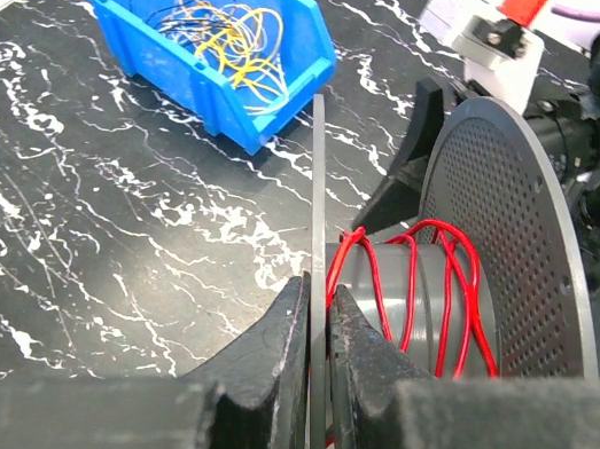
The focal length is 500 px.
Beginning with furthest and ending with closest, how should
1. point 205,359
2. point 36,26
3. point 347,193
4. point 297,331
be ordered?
point 36,26
point 347,193
point 205,359
point 297,331

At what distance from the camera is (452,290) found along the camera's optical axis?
0.165 m

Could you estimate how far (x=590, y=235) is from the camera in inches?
21.29

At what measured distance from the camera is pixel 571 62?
671 mm

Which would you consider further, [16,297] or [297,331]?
[16,297]

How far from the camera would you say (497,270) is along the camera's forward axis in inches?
6.12

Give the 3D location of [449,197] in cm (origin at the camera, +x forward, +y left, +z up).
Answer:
(19.9, -6.1, 1.1)

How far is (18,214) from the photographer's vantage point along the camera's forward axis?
0.532 metres

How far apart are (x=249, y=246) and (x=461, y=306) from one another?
38.2 centimetres

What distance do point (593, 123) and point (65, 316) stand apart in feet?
1.558

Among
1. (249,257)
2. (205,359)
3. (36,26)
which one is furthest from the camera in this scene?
(36,26)

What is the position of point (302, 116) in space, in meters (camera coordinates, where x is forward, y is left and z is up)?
(0.605, -0.004, 0.132)

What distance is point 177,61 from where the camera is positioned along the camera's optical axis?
49.9cm

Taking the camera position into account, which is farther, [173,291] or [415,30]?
[415,30]

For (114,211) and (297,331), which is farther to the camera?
(114,211)

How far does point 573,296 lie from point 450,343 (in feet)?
0.159

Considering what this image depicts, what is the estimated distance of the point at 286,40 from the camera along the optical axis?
1.939 ft

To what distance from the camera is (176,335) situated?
485 millimetres

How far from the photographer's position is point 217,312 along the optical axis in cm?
49.6

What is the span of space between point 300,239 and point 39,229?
0.270 metres

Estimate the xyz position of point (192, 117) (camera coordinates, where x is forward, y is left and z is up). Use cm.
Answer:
(59.5, 12.7, 12.7)

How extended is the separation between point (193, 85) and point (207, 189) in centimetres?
11.2

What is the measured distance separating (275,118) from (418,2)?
0.323m
